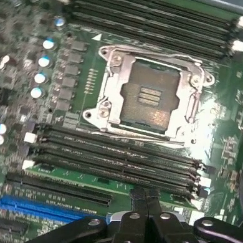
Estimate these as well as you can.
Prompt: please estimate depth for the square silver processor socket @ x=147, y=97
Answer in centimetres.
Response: ~21.0 centimetres.

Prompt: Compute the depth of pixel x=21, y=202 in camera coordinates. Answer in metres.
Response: ~0.207 metres.

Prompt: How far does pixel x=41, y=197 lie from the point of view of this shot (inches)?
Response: ~8.5 inches.

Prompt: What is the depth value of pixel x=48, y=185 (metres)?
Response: ~0.206 metres.

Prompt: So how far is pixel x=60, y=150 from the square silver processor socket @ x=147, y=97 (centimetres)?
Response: ~8.8 centimetres.

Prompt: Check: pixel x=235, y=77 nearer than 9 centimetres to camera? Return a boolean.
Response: False

